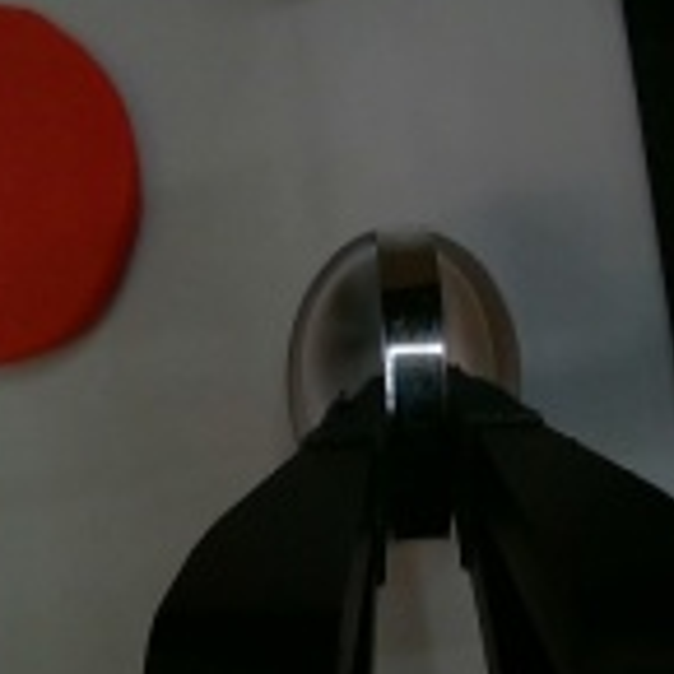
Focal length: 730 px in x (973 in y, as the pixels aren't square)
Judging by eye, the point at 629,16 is 19.6 cm from the camera.
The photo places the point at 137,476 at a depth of 21.4 cm.
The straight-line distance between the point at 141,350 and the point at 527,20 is 13.0 cm.
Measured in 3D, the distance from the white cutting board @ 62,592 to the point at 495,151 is 15.8 cm.
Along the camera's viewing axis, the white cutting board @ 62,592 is 21.8 cm out.
